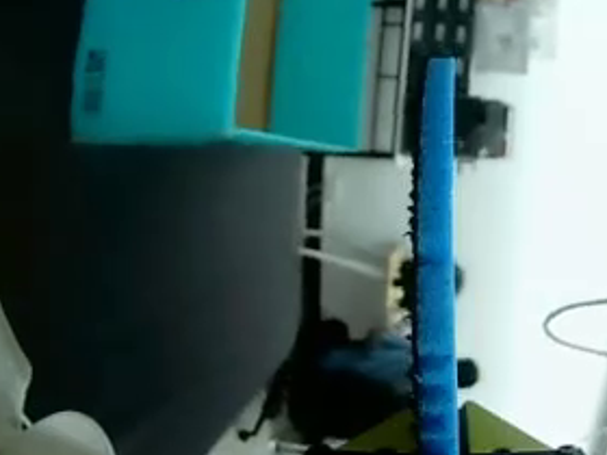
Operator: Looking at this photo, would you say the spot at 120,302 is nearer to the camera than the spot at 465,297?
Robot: Yes.
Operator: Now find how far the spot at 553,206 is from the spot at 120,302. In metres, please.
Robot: 3.04 metres.
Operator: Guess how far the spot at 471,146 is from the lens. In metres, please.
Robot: 2.53 metres.
